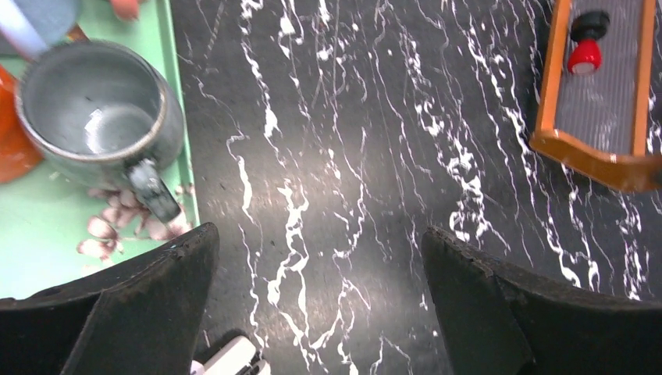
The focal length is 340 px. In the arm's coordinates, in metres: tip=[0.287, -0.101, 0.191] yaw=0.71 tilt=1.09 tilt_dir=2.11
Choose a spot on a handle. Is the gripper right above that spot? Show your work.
Handle: pixel (154, 197)
Going straight down, the gripper lands at: (261, 242)
Offset right in the picture ≈ -0.082 m
Offset up in the picture ≈ 0.024 m
Picture right, in the arm's axes = (cos(yaw), sin(yaw)) = (cos(0.71), sin(0.71)) = (0.758, 0.652)
Picture up, in the arm's axes = (-sin(yaw), cos(yaw)) = (-0.652, 0.758)
Move = offset right * picture right + offset up * picture up = -0.082 * (0.758, 0.652) + 0.024 * (-0.652, 0.758) = (-0.078, -0.035) m
Goal = tip + move = (0.287, -0.101) + (-0.078, -0.035) = (0.209, -0.136) m
Distance to move = sqrt((-0.078)^2 + (-0.035)^2) = 0.085 m
Lined up (within 0.02 m)? 0.085 >= 0.02, so no
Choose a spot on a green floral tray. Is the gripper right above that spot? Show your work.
Green floral tray: pixel (74, 230)
Going straight down, the gripper lands at: (261, 242)
Offset right in the picture ≈ -0.150 m
Offset up in the picture ≈ 0.006 m
Picture right, in the arm's axes = (cos(yaw), sin(yaw)) = (cos(0.71), sin(0.71)) = (0.758, 0.652)
Picture up, in the arm's axes = (-sin(yaw), cos(yaw)) = (-0.652, 0.758)
Move = offset right * picture right + offset up * picture up = -0.150 * (0.758, 0.652) + 0.006 * (-0.652, 0.758) = (-0.118, -0.093) m
Goal = tip + move = (0.287, -0.101) + (-0.118, -0.093) = (0.169, -0.194) m
Distance to move = sqrt((-0.118)^2 + (-0.093)^2) = 0.150 m
Lined up (within 0.02 m)? 0.150 >= 0.02, so no
